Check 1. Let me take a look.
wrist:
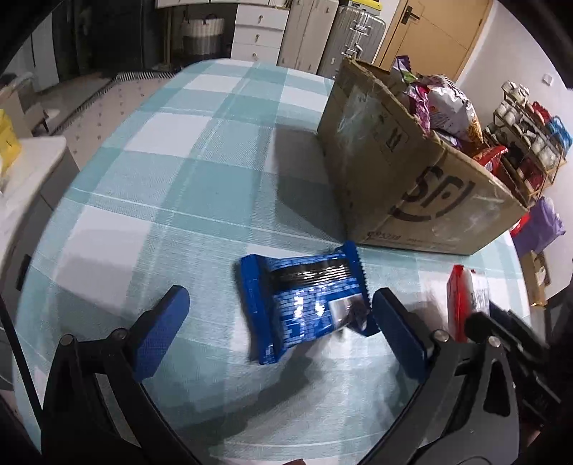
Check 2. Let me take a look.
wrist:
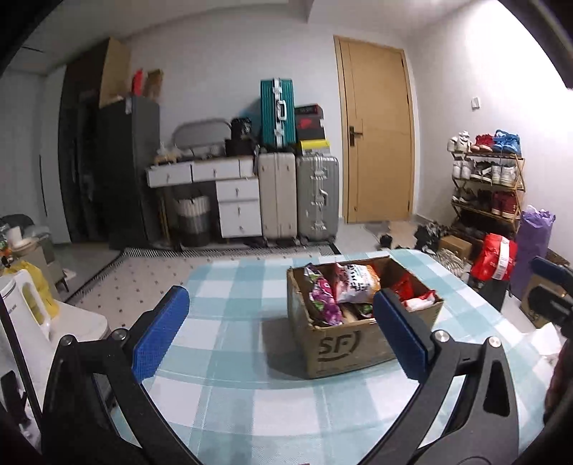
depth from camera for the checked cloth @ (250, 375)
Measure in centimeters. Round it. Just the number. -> 26
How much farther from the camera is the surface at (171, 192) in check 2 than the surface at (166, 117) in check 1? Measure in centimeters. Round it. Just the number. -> 180
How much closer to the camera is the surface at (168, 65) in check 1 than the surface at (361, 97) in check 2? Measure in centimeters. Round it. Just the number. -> 75
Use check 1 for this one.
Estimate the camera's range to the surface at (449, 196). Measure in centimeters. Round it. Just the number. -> 11
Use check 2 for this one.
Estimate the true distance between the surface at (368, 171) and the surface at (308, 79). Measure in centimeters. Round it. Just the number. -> 121
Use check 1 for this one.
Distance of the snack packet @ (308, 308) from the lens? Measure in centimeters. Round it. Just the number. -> 11
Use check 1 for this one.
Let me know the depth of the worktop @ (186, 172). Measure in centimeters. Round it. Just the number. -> 18
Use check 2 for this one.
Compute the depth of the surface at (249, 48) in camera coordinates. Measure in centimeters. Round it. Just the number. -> 179
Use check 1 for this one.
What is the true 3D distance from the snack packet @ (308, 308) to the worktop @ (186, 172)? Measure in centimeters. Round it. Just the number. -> 15
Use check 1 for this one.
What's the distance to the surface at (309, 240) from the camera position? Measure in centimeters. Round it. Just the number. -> 17
